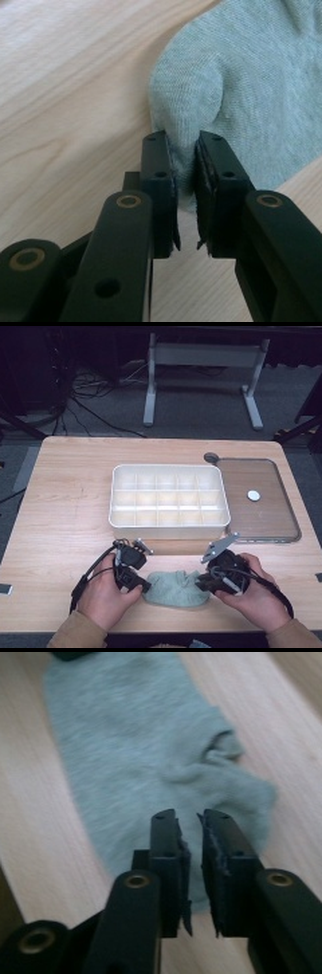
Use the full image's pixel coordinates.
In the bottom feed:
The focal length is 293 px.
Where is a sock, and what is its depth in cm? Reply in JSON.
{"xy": [149, 753], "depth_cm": 14.9}
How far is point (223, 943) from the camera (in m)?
0.128
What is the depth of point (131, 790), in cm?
14.7
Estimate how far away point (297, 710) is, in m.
0.144
